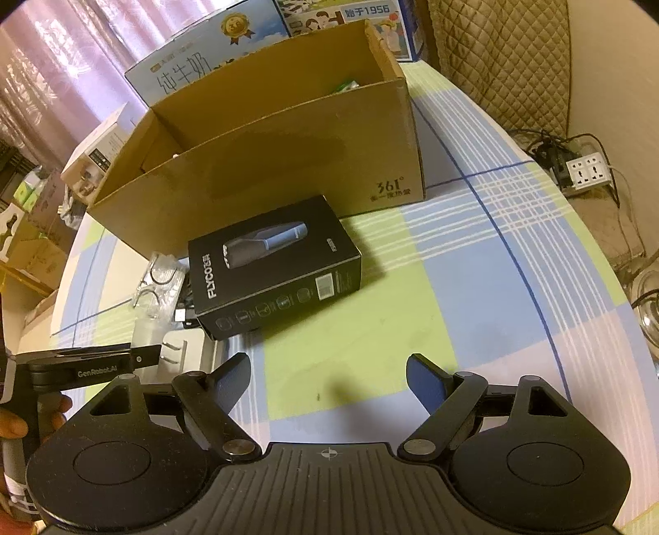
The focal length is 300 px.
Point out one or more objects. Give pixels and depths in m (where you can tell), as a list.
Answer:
- power strip (587, 170)
- quilted chair (506, 62): 0.468 m
- cardboard box (263, 160): 0.224 m
- milk carton (185, 67): 0.376 m

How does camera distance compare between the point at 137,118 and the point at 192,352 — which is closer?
the point at 192,352

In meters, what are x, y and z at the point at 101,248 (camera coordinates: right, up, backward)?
(-0.413, 0.066, -0.445)

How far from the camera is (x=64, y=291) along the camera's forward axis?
0.440m

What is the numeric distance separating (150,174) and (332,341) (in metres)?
0.211

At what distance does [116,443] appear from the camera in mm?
49

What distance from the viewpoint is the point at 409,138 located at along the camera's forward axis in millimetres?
209

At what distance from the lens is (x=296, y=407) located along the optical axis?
0.220 metres

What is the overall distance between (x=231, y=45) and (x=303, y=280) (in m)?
0.443

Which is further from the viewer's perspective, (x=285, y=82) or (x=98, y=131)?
(x=98, y=131)

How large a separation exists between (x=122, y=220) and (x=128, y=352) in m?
0.153

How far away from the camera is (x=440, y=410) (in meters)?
0.071

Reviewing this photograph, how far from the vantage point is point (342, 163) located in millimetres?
232

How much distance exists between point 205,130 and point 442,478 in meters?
0.494

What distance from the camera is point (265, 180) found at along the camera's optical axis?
9.57 inches

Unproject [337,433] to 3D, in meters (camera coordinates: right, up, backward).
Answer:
(0.005, -0.105, -0.202)

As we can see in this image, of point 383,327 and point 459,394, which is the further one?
point 383,327

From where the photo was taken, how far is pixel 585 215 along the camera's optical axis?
51.5 centimetres
